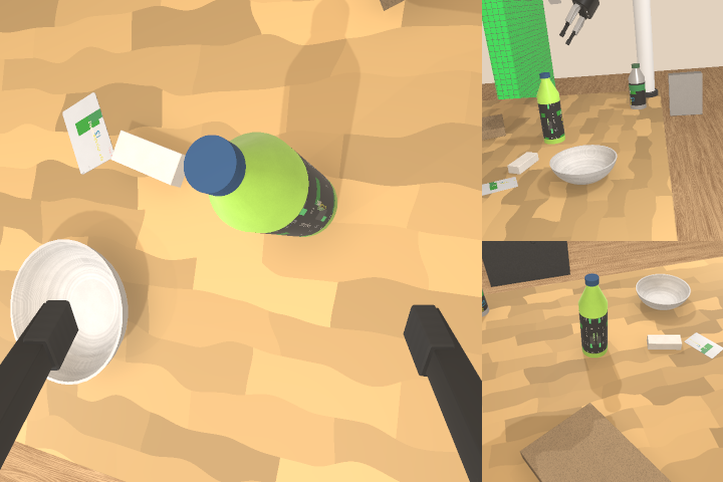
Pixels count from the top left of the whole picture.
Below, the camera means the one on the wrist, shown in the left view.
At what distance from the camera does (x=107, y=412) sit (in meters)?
0.489

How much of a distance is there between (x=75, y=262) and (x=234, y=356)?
0.221m

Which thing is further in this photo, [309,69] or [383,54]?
[309,69]

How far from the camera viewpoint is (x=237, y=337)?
42.9 centimetres

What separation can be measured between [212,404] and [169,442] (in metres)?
0.072

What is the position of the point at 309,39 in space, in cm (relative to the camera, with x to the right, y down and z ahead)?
(6.6, -19.7, 40.5)

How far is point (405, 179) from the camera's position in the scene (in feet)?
1.213

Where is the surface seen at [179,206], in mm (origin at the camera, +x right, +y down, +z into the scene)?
(-68, -38, 457)

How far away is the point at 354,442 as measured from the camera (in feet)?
1.258

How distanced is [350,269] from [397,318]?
0.060 metres

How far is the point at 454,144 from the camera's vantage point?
0.355m

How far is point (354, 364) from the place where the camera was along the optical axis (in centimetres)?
38.4

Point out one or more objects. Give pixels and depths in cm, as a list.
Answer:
- bottle (261, 185): 23.6 cm
- bowl (86, 297): 49.7 cm
- block (149, 158): 44.6 cm
- card (89, 134): 50.4 cm

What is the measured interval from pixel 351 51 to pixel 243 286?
250mm

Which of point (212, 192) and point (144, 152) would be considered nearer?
point (212, 192)

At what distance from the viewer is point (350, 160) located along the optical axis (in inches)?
15.29

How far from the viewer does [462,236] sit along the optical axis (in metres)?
0.352

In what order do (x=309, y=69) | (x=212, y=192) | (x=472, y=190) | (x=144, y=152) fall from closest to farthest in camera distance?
(x=212, y=192) < (x=472, y=190) < (x=309, y=69) < (x=144, y=152)
